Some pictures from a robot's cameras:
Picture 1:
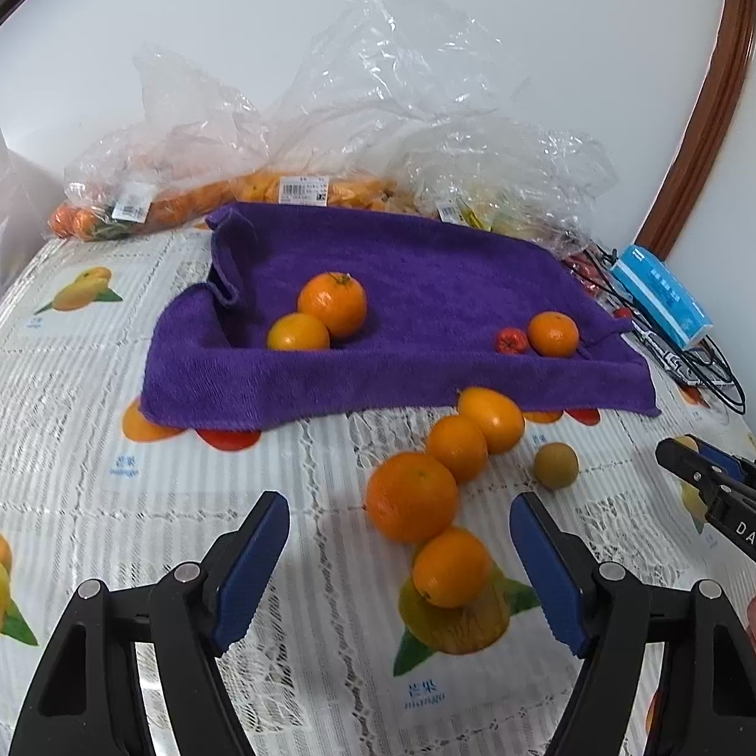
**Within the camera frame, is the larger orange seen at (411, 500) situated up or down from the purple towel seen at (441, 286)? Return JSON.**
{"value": "down"}

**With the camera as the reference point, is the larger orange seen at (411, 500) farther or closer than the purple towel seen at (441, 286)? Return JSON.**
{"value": "closer"}

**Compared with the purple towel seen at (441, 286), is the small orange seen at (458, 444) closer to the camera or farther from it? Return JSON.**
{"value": "closer"}

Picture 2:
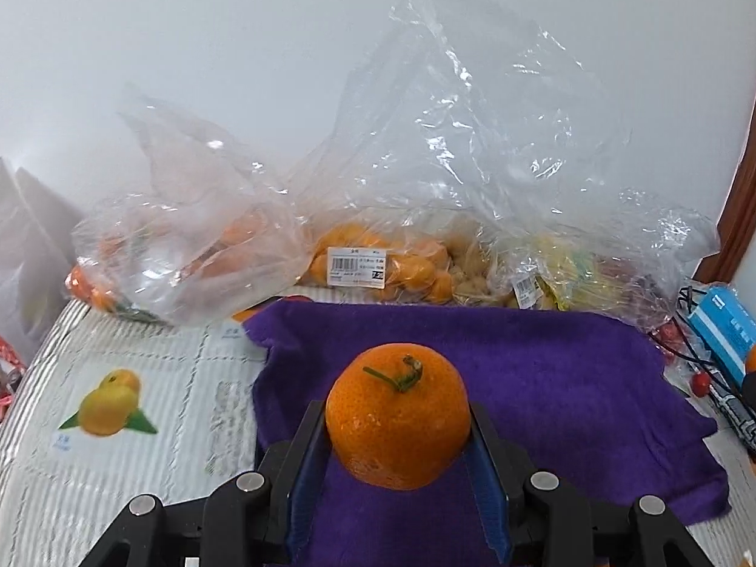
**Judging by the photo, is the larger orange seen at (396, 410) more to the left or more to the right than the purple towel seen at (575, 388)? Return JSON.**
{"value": "left"}

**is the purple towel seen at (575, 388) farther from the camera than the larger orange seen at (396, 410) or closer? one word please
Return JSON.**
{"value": "farther"}

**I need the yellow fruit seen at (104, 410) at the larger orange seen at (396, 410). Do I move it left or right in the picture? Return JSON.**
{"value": "right"}

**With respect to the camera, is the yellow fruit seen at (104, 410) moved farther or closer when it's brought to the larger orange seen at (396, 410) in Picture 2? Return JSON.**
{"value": "closer"}

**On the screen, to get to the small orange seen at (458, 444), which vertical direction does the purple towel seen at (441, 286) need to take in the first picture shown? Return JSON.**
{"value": "down"}

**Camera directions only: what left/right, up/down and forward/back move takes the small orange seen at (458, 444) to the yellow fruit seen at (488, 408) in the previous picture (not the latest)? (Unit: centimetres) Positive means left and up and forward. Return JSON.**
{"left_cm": -2.0, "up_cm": 1.7, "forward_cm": 2.2}

